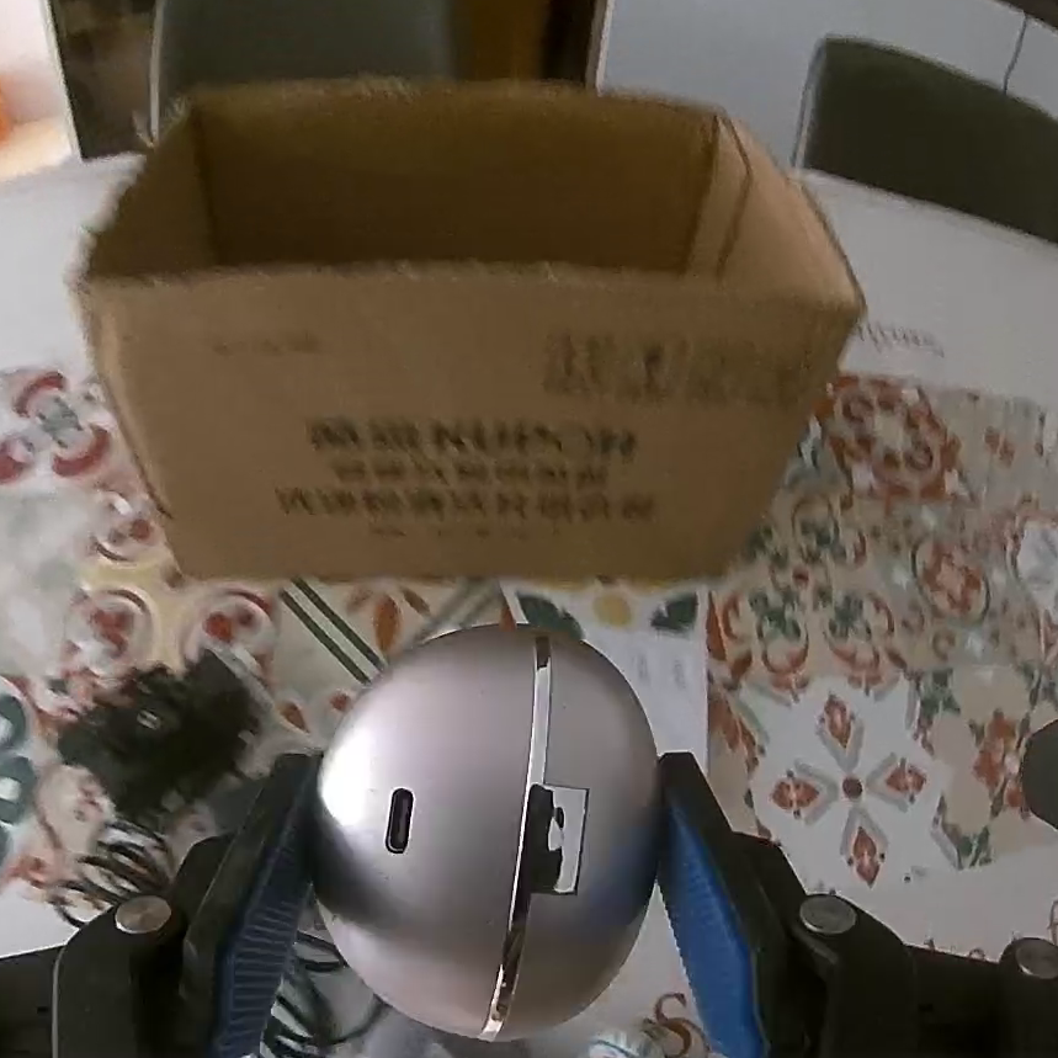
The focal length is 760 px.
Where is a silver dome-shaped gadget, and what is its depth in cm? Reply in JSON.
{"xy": [488, 846], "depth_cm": 9.5}
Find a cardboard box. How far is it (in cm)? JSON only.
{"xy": [474, 329], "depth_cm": 19.4}
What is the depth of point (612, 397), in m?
0.217
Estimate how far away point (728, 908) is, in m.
0.078
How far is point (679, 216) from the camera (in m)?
0.309
